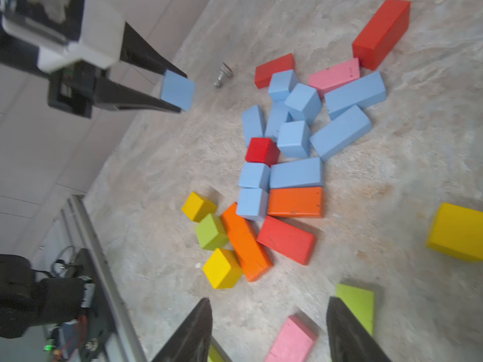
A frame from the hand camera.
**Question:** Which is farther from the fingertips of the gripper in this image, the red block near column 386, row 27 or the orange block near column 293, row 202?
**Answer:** red block

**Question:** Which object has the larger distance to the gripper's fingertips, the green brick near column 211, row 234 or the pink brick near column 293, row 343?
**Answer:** green brick

